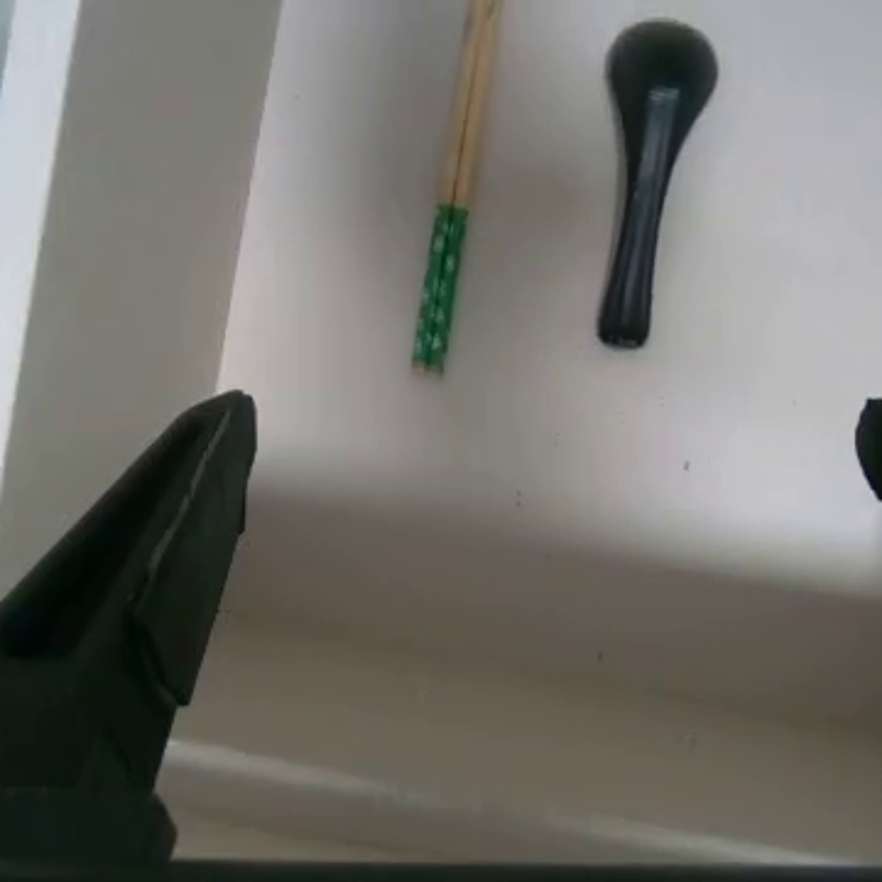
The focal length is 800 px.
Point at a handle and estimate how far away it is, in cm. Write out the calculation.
Position in the image: (630, 292)
Opposite edges: (620, 347), (657, 90)
Apparent size = sqrt((657 - 620)^2 + (347 - 90)^2) = 260 px
Actual size: about 11.0 cm
Distance = focal length * actual size / apparent size = 800 * 11.0 / 260 = 33.8 cm
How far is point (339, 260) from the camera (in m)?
0.36
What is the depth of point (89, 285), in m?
0.25
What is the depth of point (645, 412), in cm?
35.9
